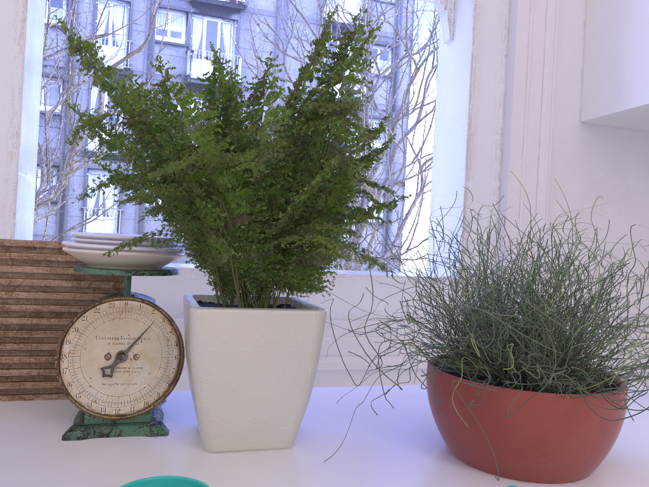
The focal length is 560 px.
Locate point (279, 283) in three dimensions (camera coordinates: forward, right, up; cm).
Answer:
(70, -6, -5)

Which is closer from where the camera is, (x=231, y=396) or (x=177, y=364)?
(x=231, y=396)

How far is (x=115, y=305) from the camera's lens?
0.74 m

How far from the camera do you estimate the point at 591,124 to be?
4.94 ft

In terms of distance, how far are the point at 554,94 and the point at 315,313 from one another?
3.66ft

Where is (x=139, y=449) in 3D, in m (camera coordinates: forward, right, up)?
(0.66, -0.22, -0.24)

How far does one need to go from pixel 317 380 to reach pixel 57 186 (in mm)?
1981

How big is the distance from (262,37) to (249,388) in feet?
14.4

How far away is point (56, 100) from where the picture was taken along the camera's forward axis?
4.16 metres

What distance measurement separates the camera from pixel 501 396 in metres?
0.61

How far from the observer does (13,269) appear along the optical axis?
820mm

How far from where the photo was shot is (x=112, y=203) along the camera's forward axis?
4.29m

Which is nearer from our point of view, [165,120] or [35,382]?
[165,120]

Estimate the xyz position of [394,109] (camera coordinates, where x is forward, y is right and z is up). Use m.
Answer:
(4.96, 0.62, 1.18)

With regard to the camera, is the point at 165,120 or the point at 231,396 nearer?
the point at 165,120

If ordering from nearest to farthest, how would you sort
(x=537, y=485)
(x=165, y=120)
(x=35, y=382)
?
1. (x=165, y=120)
2. (x=537, y=485)
3. (x=35, y=382)

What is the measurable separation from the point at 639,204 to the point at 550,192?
11.7 inches

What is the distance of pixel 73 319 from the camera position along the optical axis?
72 centimetres

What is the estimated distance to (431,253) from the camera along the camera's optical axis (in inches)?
62.5

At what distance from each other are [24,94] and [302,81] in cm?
77

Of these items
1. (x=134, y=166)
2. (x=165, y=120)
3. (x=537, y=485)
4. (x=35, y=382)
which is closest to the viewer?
(x=165, y=120)

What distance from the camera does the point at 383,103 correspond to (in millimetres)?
4932

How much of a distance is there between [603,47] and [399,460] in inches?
48.8
